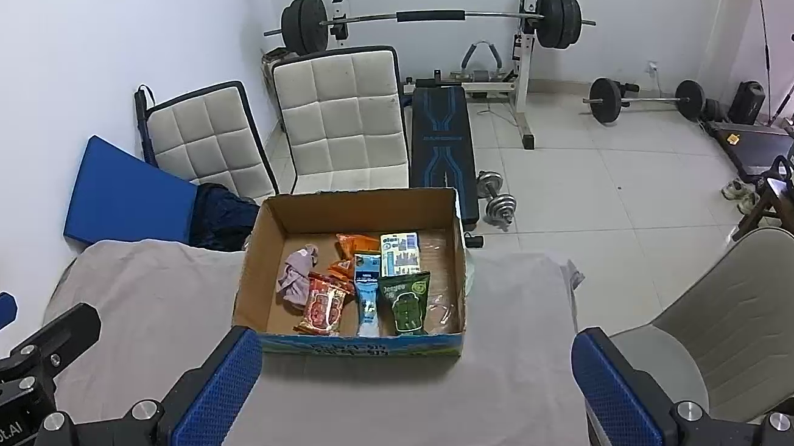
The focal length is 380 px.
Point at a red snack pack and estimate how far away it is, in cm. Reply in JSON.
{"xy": [324, 310], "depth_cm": 55.0}
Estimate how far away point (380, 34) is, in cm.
193.5
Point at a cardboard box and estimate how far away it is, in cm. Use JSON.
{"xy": [253, 271], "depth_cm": 55.7}
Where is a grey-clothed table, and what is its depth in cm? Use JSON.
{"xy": [407, 429], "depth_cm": 46.9}
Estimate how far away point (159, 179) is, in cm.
94.6
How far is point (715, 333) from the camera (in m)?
0.662
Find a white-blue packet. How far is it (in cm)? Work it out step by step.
Location: (400, 246)
Opposite edges: (380, 255), (419, 252)
Size in pixels = sqrt((419 - 380)^2 + (255 - 252)^2) = 39 px
Actual size ≈ 6.2 cm
Distance = focal length * actual size / size in pixels = 380 * 6.2 / 39 = 60.4 cm
